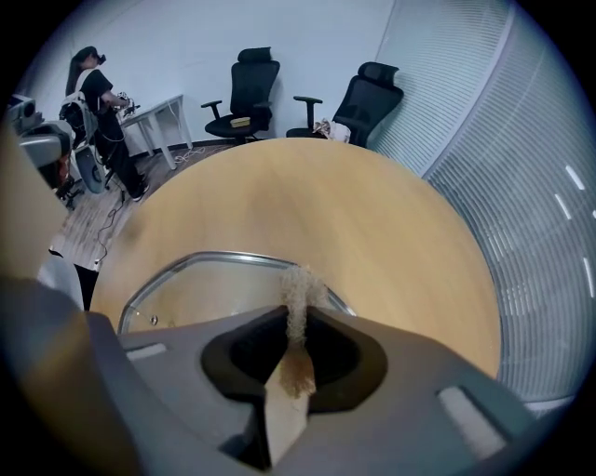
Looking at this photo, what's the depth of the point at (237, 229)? about 17.3 cm
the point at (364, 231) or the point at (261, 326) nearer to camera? the point at (261, 326)
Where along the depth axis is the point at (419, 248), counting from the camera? about 21.4 cm
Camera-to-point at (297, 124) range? about 141.5 cm
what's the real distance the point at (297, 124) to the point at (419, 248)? about 183.7 cm
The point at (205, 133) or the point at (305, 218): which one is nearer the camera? the point at (305, 218)
